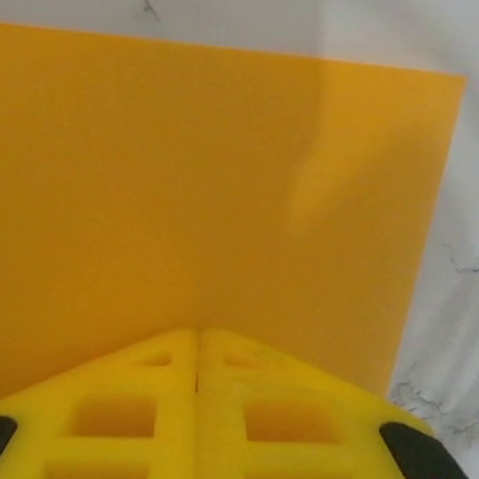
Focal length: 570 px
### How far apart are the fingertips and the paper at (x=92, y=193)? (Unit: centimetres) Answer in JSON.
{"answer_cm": 3.8}

